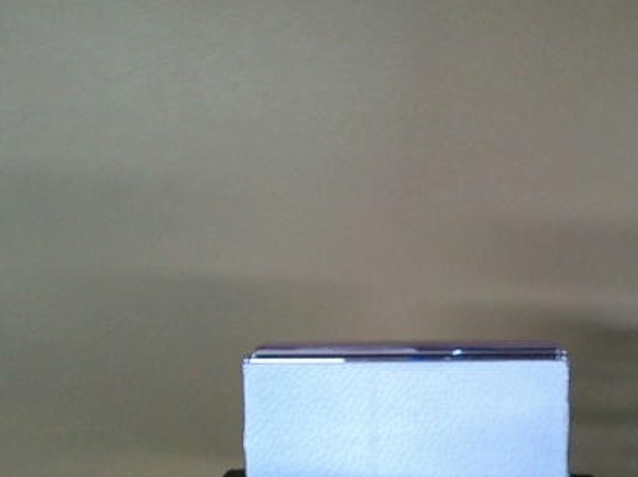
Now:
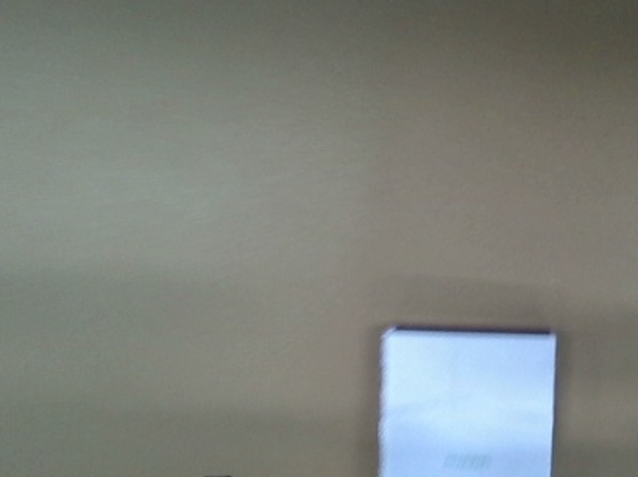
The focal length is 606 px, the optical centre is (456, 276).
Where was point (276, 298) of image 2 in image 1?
[317, 141]
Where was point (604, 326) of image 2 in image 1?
out of view
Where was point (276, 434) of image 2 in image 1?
[321, 275]
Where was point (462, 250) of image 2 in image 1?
[502, 91]
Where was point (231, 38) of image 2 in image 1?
out of view
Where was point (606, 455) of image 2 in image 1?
[637, 295]
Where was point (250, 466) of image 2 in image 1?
[297, 307]
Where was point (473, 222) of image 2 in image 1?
[513, 62]
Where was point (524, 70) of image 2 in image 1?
out of view
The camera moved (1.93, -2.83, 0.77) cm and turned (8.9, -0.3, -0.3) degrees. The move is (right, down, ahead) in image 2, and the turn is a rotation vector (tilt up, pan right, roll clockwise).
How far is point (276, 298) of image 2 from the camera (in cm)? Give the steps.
In image 1: (317, 141)
Lens distortion: small
With the camera's turn undone = (317, 141) rotated by (-8.9, 0.3, 0.3) degrees = (324, 237)
Disparity in y = 237 - 298 = -61 px
Pixels from centre = 237 - 276 = -39 px
Depth = (focal length * move down - pixels from centre * move ahead) / disparity = (606 * (-2.83) - (-39) * 0.77) / (-61) = (-1714.98 - (-30.03)) / (-61) = -1684.95 / (-61) = 27.6 cm
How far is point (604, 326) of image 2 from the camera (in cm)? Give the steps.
In image 1: out of view, so can't triangulate
Estimated depth ~ 27.2 cm
